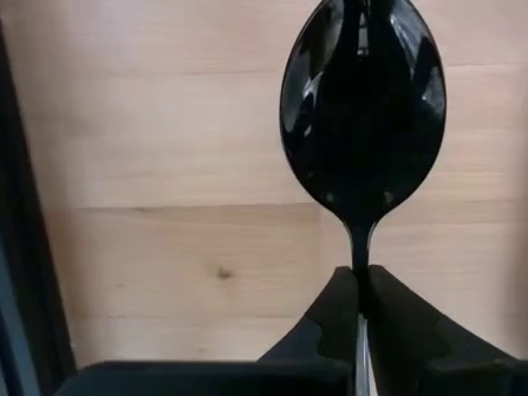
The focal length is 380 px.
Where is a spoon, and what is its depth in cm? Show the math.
Position in the image: (363, 93)
Opposite edges: (287, 159), (435, 159)
Size in the image = 435 - 287 = 148 px
True size ~ 3.6 cm
Distance from the camera = focal length * true size / size in the image = 380 * 3.6 / 148 = 9.2 cm
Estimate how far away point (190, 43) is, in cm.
13.7
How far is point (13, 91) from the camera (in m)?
0.14
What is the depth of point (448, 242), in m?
0.15
